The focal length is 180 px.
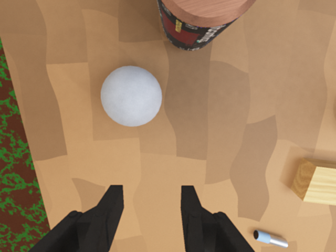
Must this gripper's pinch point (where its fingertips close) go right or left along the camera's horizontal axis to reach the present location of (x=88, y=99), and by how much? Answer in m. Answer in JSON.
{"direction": "left", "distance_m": 0.093}

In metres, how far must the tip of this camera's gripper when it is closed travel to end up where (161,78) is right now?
0.15

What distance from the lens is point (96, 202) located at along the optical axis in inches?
11.20

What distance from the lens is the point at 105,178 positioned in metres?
0.27

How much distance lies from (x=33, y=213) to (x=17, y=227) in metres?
0.18

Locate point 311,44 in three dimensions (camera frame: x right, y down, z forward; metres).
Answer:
(0.170, -0.097, 0.213)

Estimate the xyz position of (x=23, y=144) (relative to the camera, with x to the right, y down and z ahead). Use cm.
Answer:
(-89.3, 11.5, 110.7)

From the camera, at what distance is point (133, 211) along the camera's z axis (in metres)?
0.29

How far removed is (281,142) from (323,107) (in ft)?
0.22

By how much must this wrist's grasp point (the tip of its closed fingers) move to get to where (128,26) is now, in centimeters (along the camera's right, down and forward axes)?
(-3.5, -17.3, 7.5)

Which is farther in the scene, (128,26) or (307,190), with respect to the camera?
(307,190)

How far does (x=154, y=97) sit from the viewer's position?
18.3 centimetres

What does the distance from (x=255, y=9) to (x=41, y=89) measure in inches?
11.03

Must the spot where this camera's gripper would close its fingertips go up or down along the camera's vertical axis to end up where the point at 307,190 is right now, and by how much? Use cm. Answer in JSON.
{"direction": "down", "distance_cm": 3.1}

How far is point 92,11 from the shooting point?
0.21m

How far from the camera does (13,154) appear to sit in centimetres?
112.7

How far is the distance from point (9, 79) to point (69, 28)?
1.10 meters

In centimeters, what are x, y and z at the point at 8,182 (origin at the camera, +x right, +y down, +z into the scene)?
(-105.0, 37.2, 118.6)

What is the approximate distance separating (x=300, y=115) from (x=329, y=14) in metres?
0.12

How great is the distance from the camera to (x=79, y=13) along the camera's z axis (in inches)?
8.30

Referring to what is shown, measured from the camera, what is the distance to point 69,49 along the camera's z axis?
222mm

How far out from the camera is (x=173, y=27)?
0.436ft

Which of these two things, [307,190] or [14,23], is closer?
[14,23]

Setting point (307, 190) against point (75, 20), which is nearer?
point (75, 20)

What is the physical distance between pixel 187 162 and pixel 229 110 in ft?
0.30
